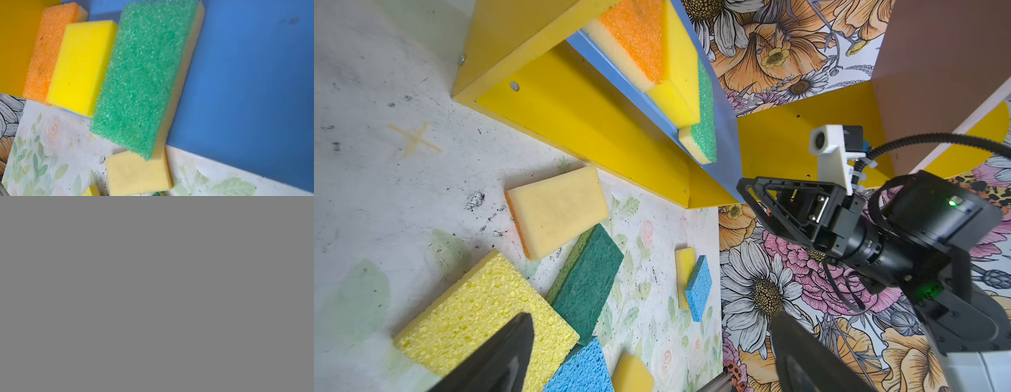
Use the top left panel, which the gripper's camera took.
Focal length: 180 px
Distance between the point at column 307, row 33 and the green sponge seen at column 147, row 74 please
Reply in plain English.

That's roughly 9.8 centimeters.

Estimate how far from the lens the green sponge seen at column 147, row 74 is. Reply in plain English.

14.2 centimeters, roughly.

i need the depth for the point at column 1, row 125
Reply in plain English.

Looks like 51.9 centimeters.

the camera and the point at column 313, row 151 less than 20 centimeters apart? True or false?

True

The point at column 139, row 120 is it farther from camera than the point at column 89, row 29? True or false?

False

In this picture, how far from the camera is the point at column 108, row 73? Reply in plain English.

The point at column 108, row 73 sits about 16.1 centimeters away.

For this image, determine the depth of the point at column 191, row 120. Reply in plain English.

Roughly 13.8 centimeters from the viewpoint.

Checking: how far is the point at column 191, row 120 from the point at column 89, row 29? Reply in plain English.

~12.5 centimeters

